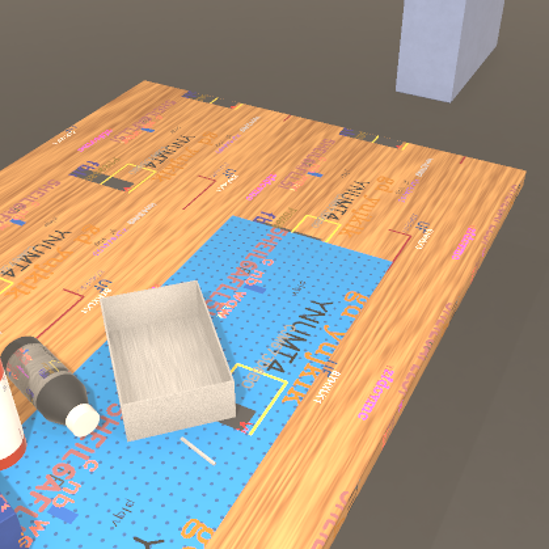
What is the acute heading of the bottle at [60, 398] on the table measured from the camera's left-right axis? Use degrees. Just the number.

47

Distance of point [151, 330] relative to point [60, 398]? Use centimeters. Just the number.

16.4

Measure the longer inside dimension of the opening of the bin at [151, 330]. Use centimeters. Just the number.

16.5

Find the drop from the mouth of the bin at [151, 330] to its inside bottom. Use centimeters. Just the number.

5.0

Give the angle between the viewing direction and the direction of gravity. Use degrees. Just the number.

52

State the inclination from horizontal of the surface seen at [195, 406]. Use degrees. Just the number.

90

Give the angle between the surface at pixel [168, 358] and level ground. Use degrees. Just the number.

0

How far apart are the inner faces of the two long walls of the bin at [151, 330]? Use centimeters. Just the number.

10.8

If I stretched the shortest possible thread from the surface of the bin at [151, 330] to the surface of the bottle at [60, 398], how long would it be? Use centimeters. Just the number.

2.2

